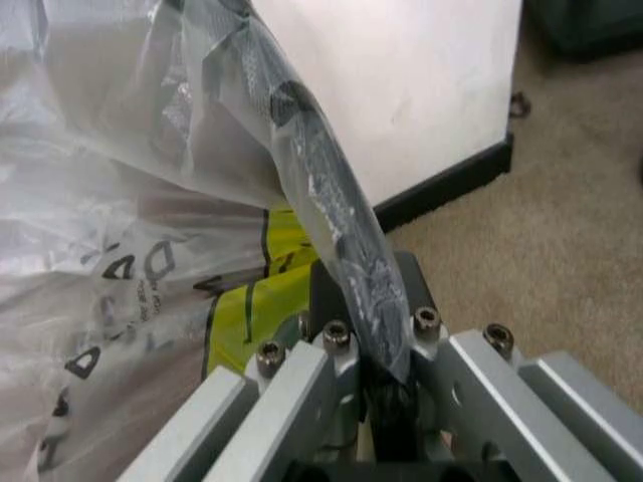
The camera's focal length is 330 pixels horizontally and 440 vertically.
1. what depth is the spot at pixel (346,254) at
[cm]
Maybe 10.0cm.
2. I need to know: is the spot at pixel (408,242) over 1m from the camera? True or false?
False.
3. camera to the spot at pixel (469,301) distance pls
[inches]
17.7in from the camera.
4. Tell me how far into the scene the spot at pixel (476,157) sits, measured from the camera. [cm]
Depth: 51.4cm.
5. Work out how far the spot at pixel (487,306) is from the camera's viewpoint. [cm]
43.8cm or so.
